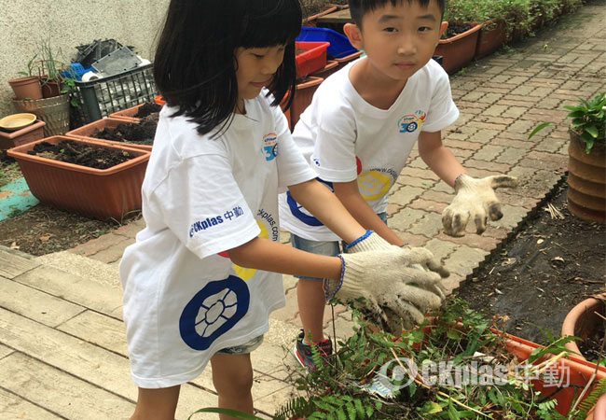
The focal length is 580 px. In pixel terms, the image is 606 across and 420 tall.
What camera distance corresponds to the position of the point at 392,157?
206 cm

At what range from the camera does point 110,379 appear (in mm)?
2277

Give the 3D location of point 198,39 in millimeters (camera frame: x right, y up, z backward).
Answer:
(-235, 381, -1306)

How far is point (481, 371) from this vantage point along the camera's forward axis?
4.59ft

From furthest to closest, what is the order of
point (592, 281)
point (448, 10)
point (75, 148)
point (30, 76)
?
point (448, 10)
point (30, 76)
point (75, 148)
point (592, 281)

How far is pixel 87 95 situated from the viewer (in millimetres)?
4723

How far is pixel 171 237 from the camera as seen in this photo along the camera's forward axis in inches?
58.7

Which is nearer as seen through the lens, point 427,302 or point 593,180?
point 427,302

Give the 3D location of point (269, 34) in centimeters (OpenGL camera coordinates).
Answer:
(-7, 40, -131)

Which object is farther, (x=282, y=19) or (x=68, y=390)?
(x=68, y=390)

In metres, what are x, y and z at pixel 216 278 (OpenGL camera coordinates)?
(-0.23, -0.18, -1.55)

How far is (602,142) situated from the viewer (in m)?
3.21

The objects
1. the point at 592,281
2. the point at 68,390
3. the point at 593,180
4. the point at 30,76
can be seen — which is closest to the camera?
the point at 68,390

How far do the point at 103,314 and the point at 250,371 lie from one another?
120cm

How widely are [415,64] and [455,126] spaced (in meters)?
3.48

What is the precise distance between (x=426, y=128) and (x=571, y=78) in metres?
4.67

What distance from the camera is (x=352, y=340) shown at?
1.47m

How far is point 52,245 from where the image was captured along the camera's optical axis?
11.5 feet

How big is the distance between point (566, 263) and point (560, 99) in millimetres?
2897

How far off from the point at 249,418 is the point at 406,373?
38 centimetres

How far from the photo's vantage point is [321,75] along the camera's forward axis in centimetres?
482

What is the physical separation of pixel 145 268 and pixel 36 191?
2.83 m

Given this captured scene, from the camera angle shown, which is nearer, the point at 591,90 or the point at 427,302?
the point at 427,302
